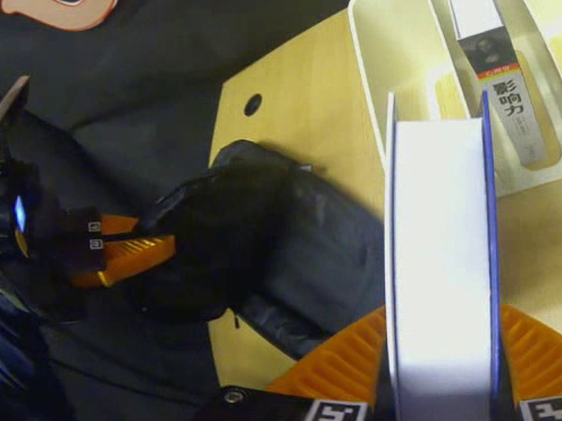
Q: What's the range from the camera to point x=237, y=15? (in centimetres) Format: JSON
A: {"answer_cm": 61.8}
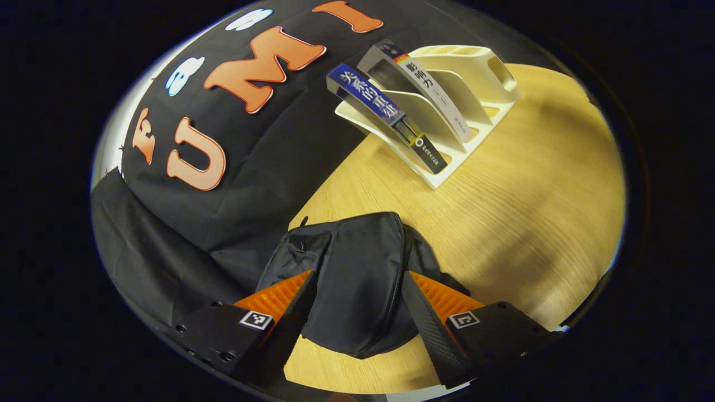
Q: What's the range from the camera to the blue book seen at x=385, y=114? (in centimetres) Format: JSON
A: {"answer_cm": 22.3}
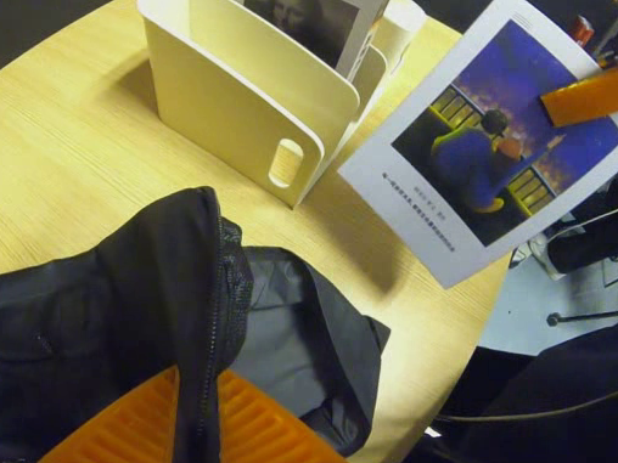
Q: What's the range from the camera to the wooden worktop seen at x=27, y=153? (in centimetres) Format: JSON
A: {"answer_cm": 40.3}
